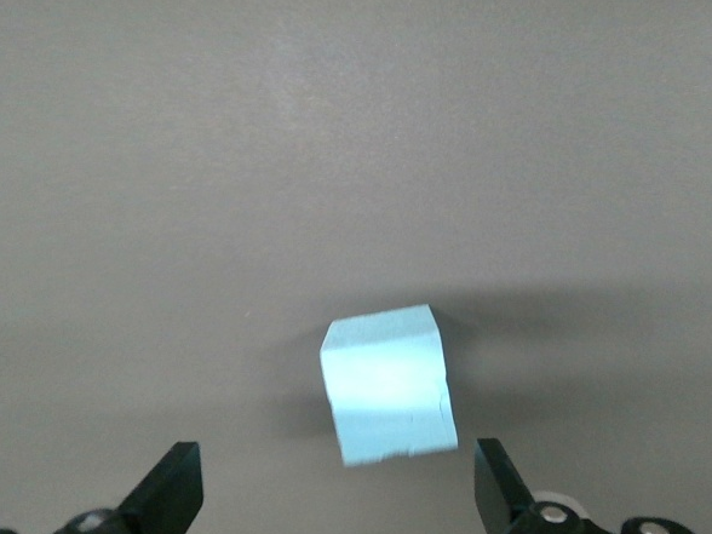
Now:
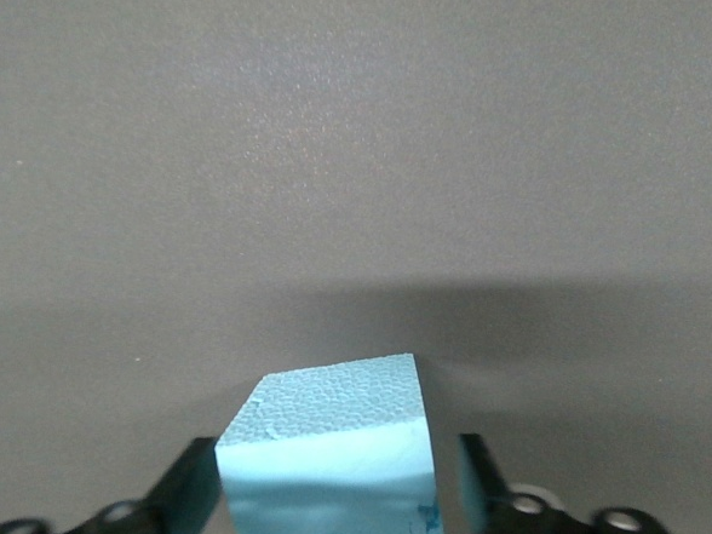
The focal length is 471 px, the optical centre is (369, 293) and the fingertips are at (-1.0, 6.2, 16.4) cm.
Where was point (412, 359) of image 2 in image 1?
[428, 307]
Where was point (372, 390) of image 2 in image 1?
[405, 323]
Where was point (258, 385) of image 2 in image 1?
[333, 327]
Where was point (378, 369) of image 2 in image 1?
[407, 314]
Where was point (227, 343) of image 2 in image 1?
[307, 302]
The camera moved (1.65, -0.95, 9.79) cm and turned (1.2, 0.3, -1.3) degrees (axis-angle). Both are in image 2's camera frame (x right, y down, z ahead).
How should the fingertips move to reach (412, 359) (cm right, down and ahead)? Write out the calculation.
Same point in image 1: (428, 307)
Lens distortion: small
With the camera's turn undone = (428, 307) rotated by (-1.2, -0.3, 1.3) degrees = (425, 318)
Shift in y = 318 - 359 = -41 px
Pixels from centre = 318 - 293 = 25 px
Depth = (focal length * move down - pixels from centre * move ahead) / shift = (471 * (-0.95) - 25 * 9.79) / (-41) = (-447.45 - 244.75) / (-41) = -692.2 / (-41) = 16.9 cm
Right of the camera = (x - centre x) * depth / focal length = (412 - 369) * 16.9 / 471 = 1.5 cm
Down from the camera = (y - centre y) * depth / focal length = (359 - 293) * 16.9 / 471 = 2.4 cm
From the fingertips = (right, down, depth) - fingertips = (1.5, 2.4, 16.9) - (-1.0, 6.2, 16.4) = (2.5, -3.8, 0.5) cm
Is that point where the fingertips would close? no
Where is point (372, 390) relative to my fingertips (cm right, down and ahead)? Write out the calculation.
Same point in image 1: (405, 323)
Lens distortion: small
With the camera's turn undone = (405, 323) rotated by (-1.2, -0.3, 1.3) degrees = (402, 334)
Shift in y = 334 - 390 = -56 px
Pixels from centre = 334 - 293 = 41 px
Depth = (focal length * move down - pixels from centre * move ahead) / shift = (471 * (-0.95) - 41 * 9.79) / (-56) = (-447.45 - 401.39) / (-56) = -848.84 / (-56) = 15.2 cm
Right of the camera = (x - centre x) * depth / focal length = (372 - 369) * 15.2 / 471 = 0.1 cm
Down from the camera = (y - centre y) * depth / focal length = (390 - 293) * 15.2 / 471 = 3.1 cm
From the fingertips = (right, down, depth) - fingertips = (0.1, 3.1, 15.2) - (-1.0, 6.2, 16.4) = (1.1, -3.1, -1.2) cm
Is that point where the fingertips would close? no
